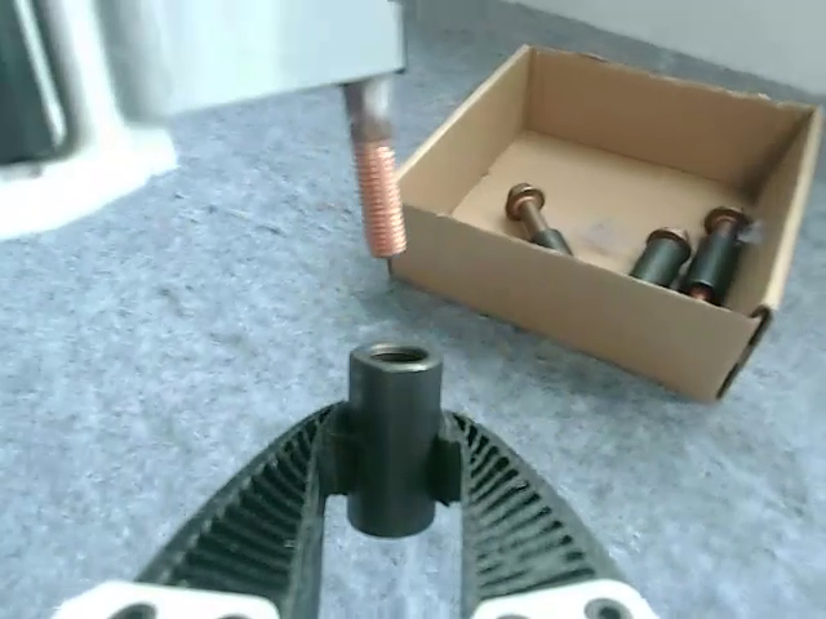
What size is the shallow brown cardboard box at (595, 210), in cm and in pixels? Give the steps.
True span ≈ 15.1 cm
Edge pixels: (407, 161), (789, 262)
Span in pixels = √((789 − 407)² + (262 − 161)²) = 395 px
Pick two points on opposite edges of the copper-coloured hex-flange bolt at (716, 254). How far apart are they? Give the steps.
True span ≈ 1.8 cm
Edge pixels: (698, 248), (737, 261)
Span in pixels = √((737 − 698)² + (261 − 248)²) = 41 px
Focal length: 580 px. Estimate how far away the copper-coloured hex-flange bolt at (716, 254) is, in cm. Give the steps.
Depth = focal length × true span ÷ span in pixels = 580 × 1.8 ÷ 41 = 25.5 cm
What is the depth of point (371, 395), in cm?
11.0
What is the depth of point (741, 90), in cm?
38.9
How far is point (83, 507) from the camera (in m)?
0.203
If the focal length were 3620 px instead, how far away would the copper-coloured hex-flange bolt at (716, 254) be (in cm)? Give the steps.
Depth = focal length × true span ÷ span in pixels = 3620 × 1.8 ÷ 41 = 158.9 cm
